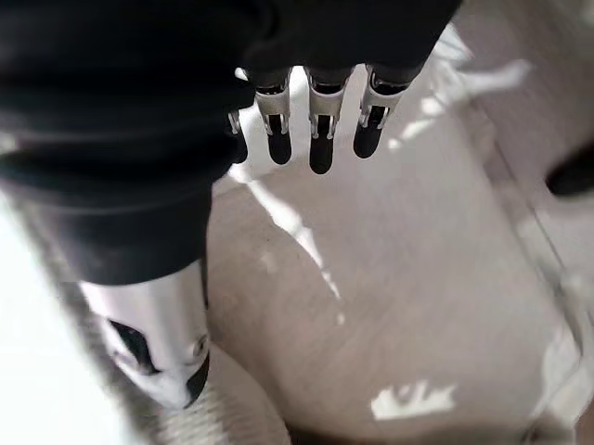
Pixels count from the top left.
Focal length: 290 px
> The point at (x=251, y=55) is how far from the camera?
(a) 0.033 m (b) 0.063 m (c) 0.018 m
(b) 0.063 m
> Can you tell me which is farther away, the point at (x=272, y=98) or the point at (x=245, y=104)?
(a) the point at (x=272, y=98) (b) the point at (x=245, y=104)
(a) the point at (x=272, y=98)
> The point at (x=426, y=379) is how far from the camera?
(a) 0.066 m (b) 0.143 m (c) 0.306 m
(c) 0.306 m
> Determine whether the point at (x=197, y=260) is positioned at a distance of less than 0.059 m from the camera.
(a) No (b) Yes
(a) No
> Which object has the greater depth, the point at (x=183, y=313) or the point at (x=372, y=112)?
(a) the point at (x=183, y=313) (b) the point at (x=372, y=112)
(b) the point at (x=372, y=112)
